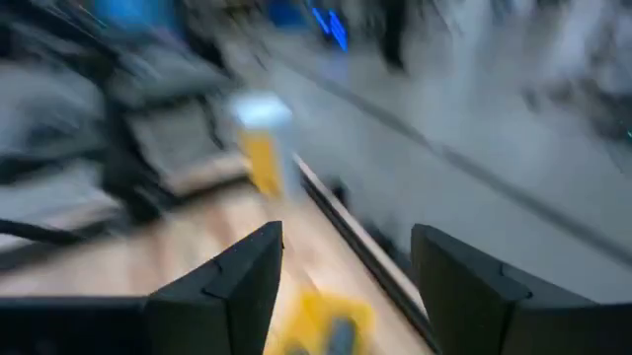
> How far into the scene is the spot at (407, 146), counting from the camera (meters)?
About 2.490 m
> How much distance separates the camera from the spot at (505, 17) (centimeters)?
About 414.6 cm
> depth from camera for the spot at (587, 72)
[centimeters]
About 319.2 cm
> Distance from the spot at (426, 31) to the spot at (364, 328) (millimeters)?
About 4870 mm
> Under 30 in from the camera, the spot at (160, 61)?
No
